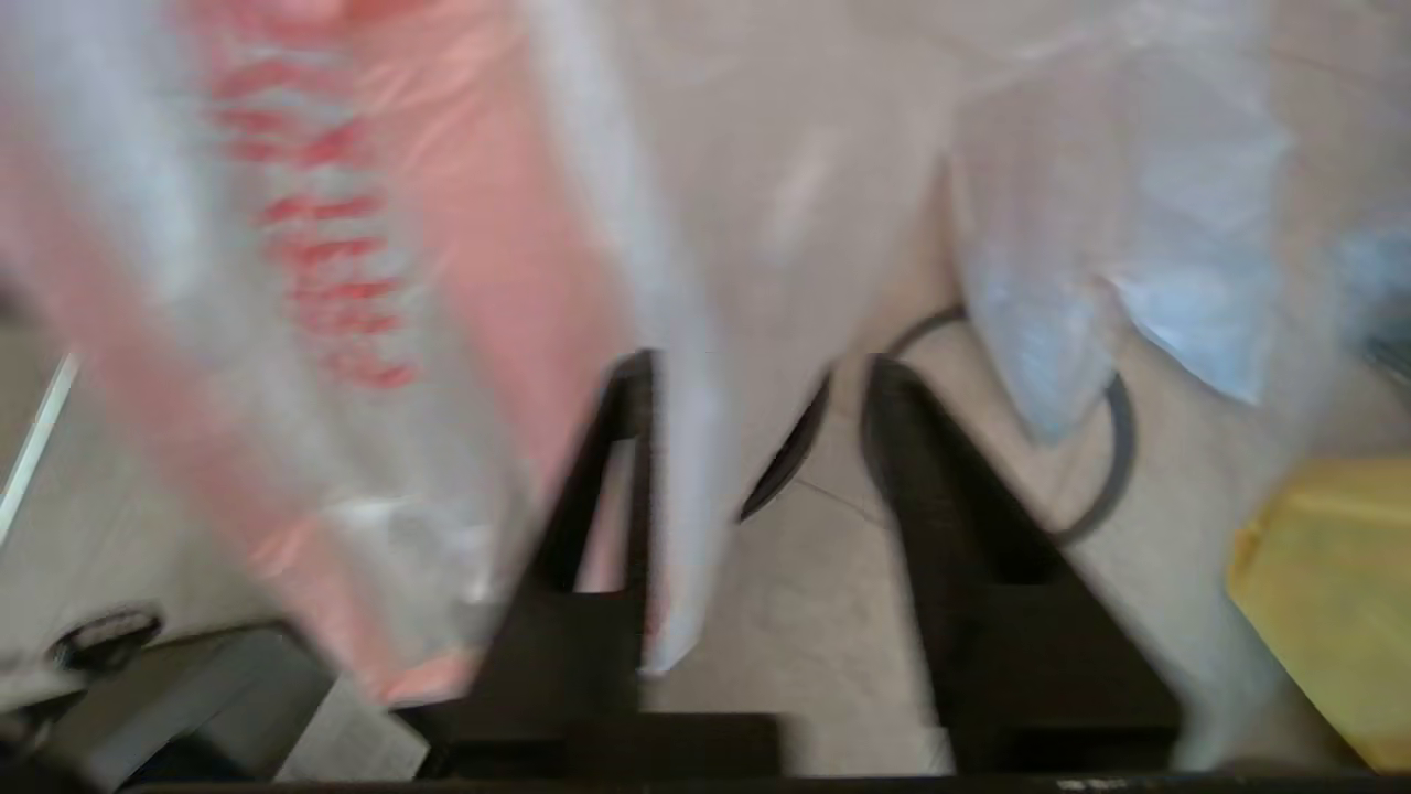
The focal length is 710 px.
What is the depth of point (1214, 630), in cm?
65.1
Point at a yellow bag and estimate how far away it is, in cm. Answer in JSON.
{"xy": [1320, 566], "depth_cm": 56.5}
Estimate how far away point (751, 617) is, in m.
0.71
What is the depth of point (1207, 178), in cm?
53.6
